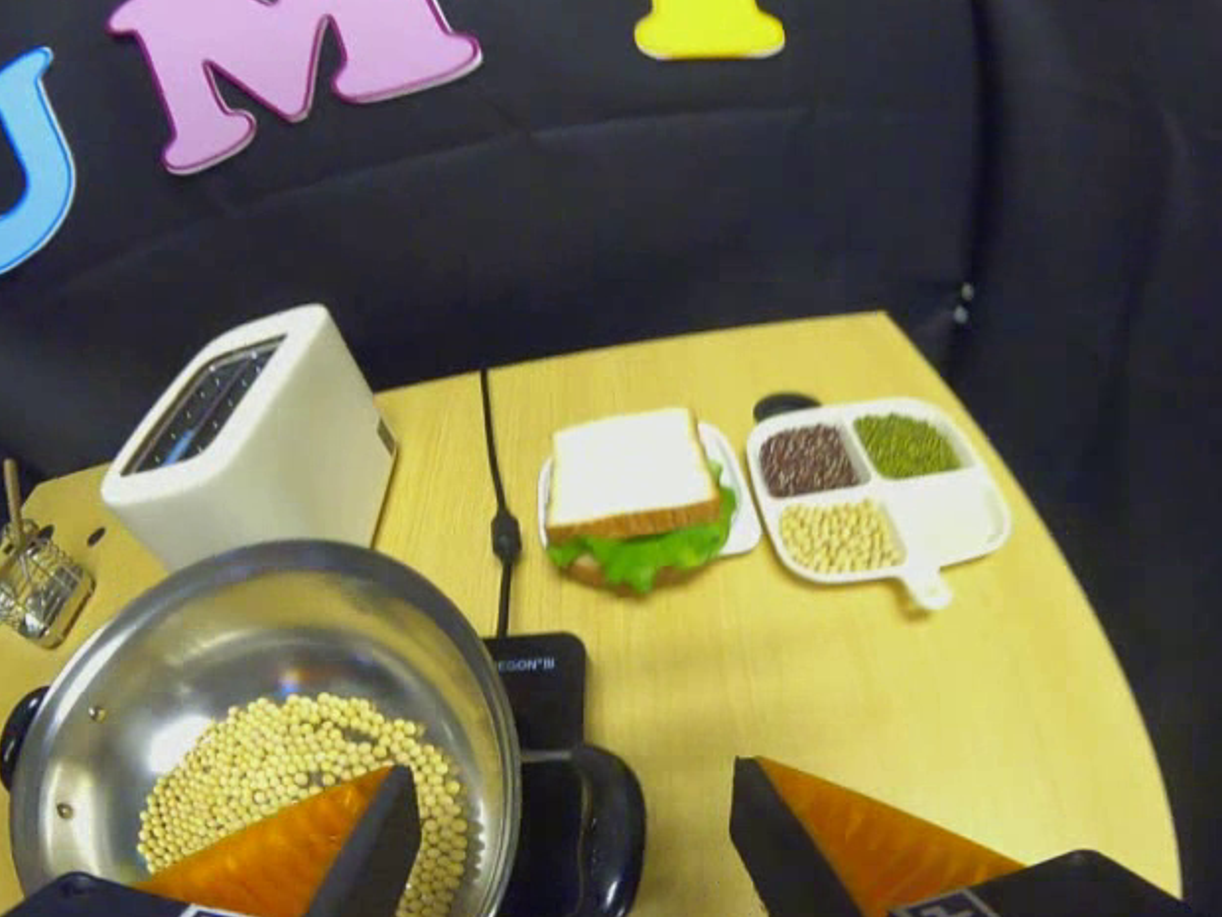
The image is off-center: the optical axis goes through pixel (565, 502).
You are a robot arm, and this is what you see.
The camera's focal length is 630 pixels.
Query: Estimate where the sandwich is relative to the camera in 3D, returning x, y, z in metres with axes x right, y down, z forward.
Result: (0.044, 0.001, 0.344)
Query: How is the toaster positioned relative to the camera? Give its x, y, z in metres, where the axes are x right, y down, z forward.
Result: (-0.175, -0.024, 0.323)
